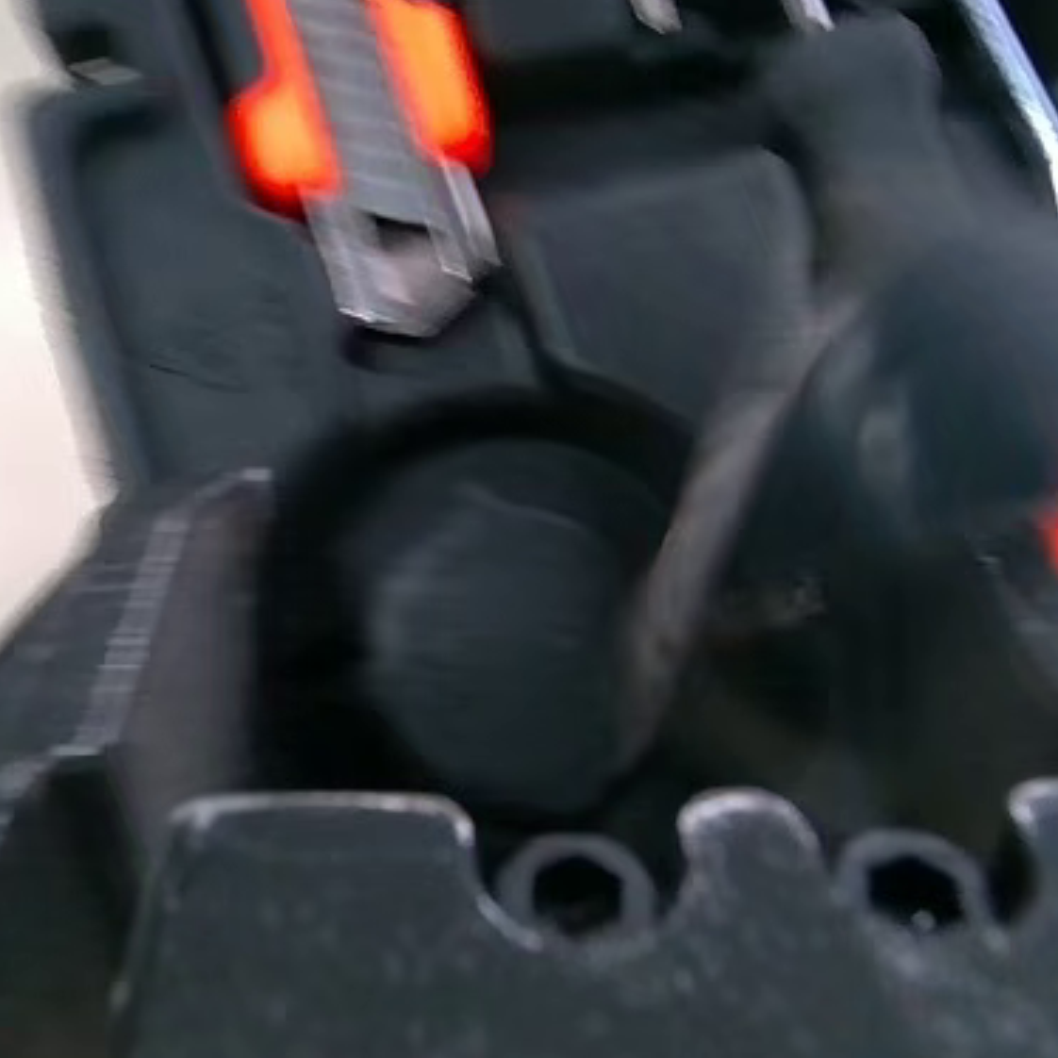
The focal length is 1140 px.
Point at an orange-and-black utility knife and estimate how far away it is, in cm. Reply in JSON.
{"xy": [357, 114], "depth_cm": 13.4}
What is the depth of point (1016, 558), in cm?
7.7
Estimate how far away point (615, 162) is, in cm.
14.1
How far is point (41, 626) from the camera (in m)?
0.07
